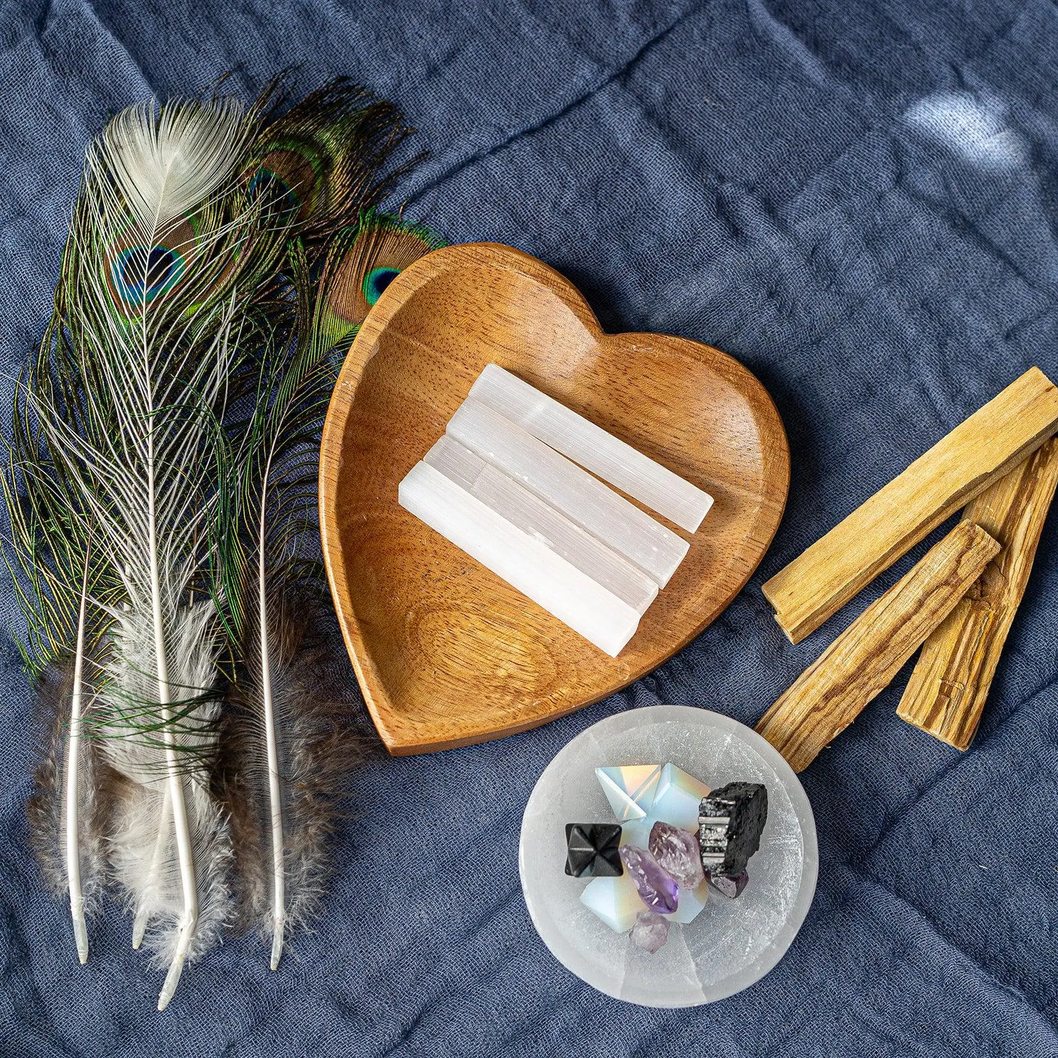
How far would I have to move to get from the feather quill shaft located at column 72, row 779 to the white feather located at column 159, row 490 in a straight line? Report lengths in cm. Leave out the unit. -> 9.8
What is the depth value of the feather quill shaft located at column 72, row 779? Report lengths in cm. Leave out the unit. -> 47.7
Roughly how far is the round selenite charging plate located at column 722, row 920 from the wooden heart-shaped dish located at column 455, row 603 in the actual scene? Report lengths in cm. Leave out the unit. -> 13.7
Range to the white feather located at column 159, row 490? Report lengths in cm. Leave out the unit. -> 49.1
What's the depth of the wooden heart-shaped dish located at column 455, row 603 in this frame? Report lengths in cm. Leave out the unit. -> 50.3
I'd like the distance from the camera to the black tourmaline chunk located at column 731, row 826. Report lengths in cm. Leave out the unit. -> 45.5
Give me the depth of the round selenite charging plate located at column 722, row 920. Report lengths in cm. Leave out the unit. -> 47.8
